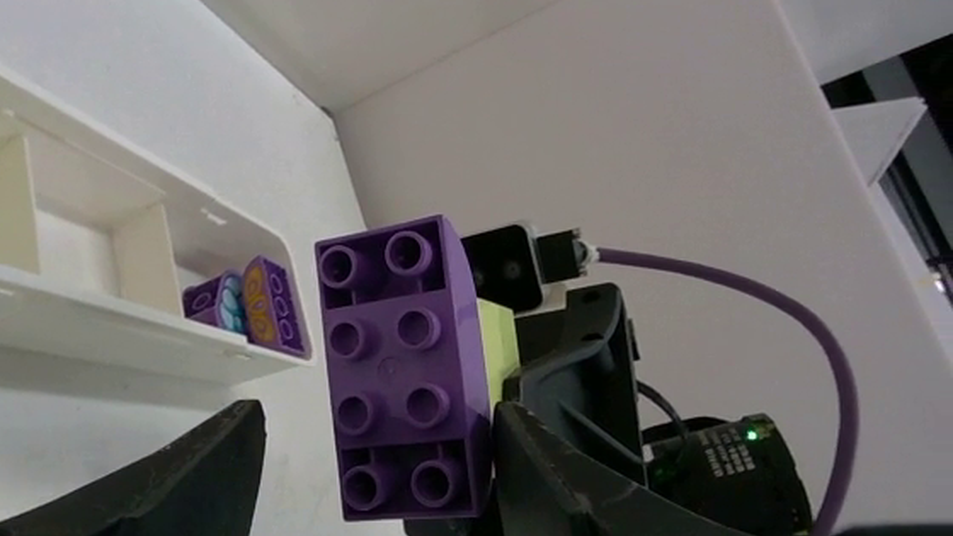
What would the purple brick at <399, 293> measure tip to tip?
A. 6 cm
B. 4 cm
A
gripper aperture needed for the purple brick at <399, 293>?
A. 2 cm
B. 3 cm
B
